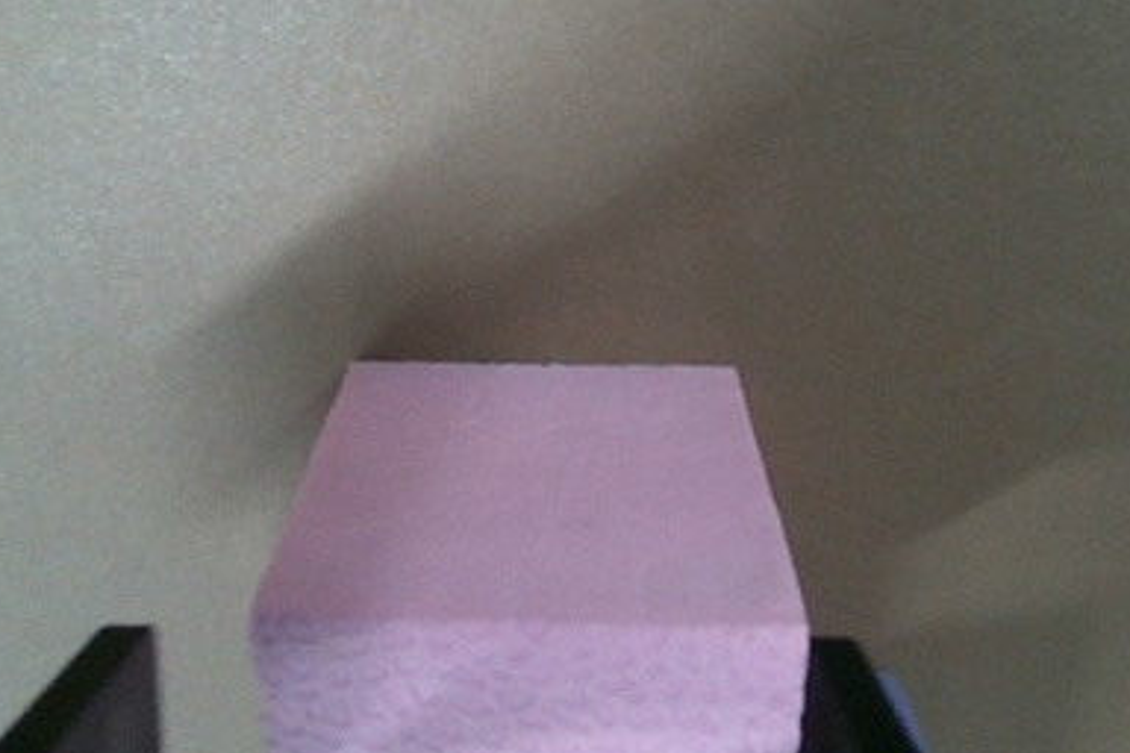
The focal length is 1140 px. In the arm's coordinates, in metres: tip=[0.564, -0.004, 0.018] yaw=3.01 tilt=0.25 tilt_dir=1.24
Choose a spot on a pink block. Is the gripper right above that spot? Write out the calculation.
Pink block: pixel (534, 654)
Spot straight below the gripper: (479, 699)
Error right in the picture ≈ 0.011 m
Error up in the picture ≈ 0.035 m
Picture right, in the arm's axes = (cos(yaw), sin(yaw)) = (cos(3.01), sin(3.01)) = (-0.991, 0.131)
Picture up, in the arm's axes = (-sin(yaw), cos(yaw)) = (-0.131, -0.991)
Move = error right * picture right + error up * picture up = 0.011 * (-0.991, 0.131) + 0.035 * (-0.131, -0.991) = (-0.015, -0.033) m
Goal = tip + move = (0.564, -0.004) + (-0.015, -0.033) = (0.549, -0.037) m
Length of the move = sqrt((-0.015)^2 + (-0.033)^2) = 0.036 m
Lined up (within 0.02 m)? 0.036 >= 0.02, so no
